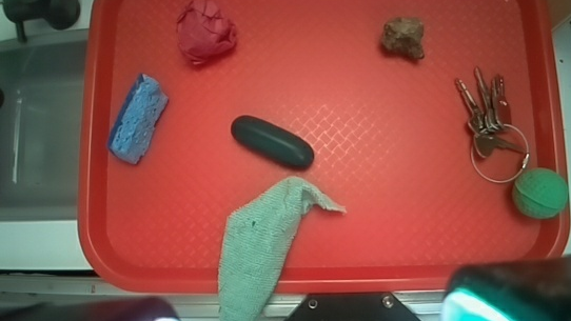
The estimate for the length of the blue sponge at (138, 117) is 69 millimetres.
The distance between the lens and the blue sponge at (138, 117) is 270 millimetres.
